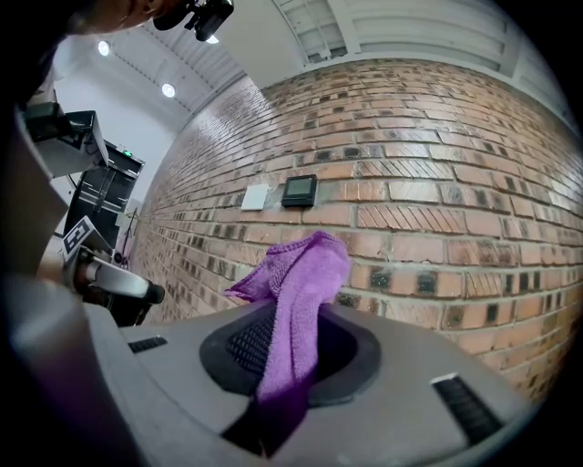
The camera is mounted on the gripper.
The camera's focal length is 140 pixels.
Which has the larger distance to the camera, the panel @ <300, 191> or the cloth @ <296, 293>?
the panel
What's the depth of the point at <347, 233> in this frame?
about 27.9 cm
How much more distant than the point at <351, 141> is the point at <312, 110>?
about 11.6 cm
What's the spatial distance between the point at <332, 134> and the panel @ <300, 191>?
about 22.8 cm
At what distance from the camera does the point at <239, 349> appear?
about 5.4 cm
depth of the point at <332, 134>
about 37.1 cm
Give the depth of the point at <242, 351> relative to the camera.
about 5.6 cm
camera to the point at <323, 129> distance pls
about 39.2 cm
